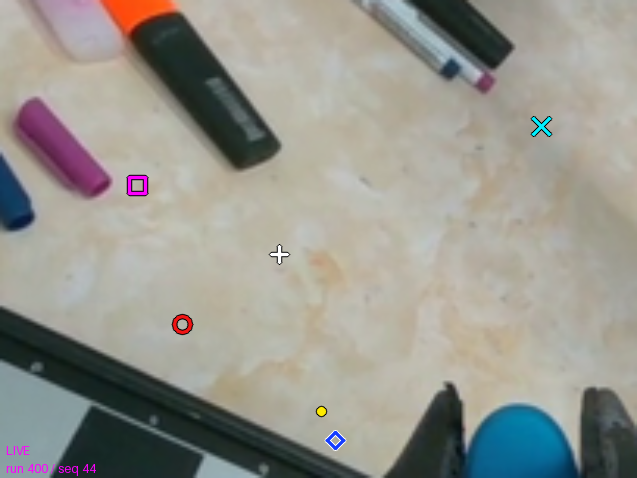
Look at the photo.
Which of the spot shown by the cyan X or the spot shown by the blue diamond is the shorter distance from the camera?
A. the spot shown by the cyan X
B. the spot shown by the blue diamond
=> B
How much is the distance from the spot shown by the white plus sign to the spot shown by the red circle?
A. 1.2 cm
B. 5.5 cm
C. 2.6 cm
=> B
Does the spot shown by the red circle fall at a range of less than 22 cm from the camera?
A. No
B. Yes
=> A
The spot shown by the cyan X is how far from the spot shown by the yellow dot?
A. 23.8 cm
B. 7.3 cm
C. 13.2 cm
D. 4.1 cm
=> A
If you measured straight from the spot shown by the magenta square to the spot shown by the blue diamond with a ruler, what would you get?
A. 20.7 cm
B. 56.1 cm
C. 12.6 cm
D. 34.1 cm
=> C
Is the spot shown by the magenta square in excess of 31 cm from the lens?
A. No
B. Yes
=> B
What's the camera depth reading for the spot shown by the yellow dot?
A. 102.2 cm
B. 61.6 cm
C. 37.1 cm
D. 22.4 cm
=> C
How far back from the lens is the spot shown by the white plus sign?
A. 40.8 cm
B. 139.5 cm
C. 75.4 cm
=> A
